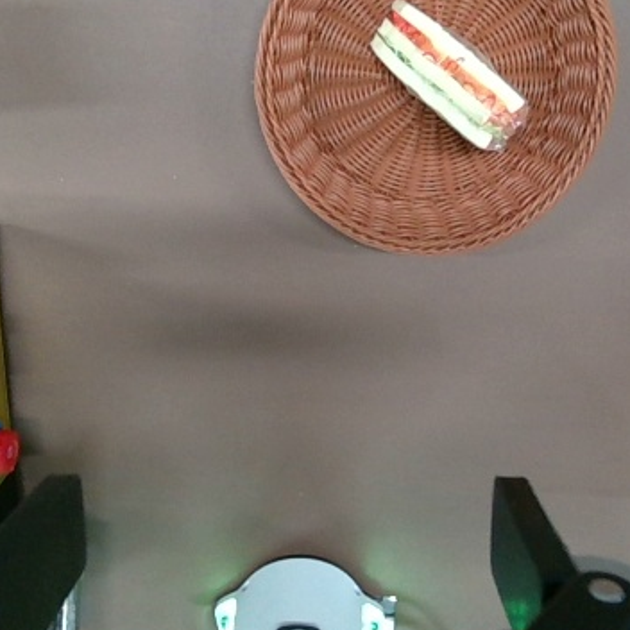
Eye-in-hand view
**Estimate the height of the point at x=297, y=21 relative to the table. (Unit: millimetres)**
31

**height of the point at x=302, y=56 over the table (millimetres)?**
17

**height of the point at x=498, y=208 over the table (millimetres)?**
35

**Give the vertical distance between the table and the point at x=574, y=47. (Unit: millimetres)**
36

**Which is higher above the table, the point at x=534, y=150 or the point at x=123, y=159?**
point at x=534, y=150

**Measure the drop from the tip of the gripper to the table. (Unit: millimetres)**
494

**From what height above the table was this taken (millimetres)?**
636

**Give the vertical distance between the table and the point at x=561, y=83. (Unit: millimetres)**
25

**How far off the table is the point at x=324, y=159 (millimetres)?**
17

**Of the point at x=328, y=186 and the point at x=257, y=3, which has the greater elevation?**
point at x=328, y=186

